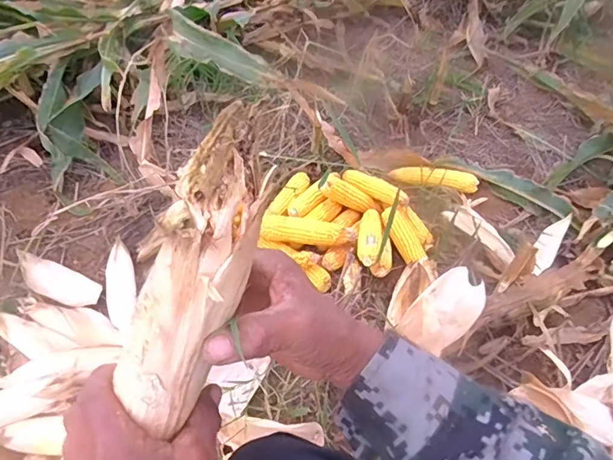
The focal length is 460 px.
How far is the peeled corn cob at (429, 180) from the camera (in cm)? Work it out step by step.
Opposite edges: (391, 170), (478, 184)
Physical span ≈ 23.9 cm
Span in pixels = √((478 − 391)² + (184 − 170)²) = 88 px
Distance = focal length × physical span / span in pixels = 460 × 23.9 / 88 = 124.9 cm
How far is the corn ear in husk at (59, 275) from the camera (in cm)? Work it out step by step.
Opposite edges: (17, 254), (102, 289)
Physical span ≈ 20.0 cm
Span in pixels = √((102 − 17)² + (289 − 254)²) = 92 px
Distance = focal length × physical span / span in pixels = 460 × 20.0 / 92 = 100.0 cm
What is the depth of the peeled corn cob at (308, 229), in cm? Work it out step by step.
Opposite edges: (261, 227), (356, 237)
Physical span ≈ 22.4 cm
Span in pixels = √((356 − 261)² + (237 − 227)²) = 96 px
Distance = focal length × physical span / span in pixels = 460 × 22.4 / 96 = 107.3 cm
